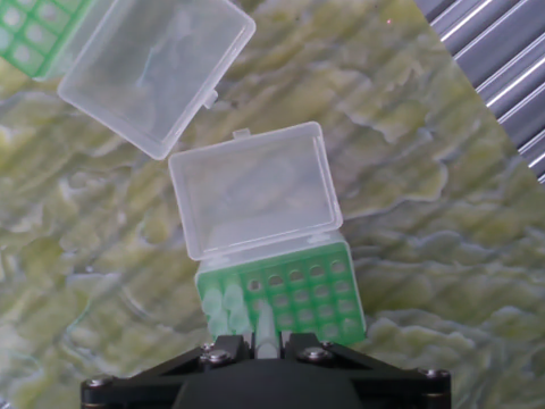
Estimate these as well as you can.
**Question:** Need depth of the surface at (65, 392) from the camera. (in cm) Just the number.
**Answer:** 58.5

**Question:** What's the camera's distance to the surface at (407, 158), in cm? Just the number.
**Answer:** 51.9

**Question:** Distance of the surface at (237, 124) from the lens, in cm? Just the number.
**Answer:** 50.4

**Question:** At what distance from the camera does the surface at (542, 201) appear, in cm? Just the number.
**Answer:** 53.8

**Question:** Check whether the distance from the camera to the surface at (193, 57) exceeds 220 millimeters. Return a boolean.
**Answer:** True

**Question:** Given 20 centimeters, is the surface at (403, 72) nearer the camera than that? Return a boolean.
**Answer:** False

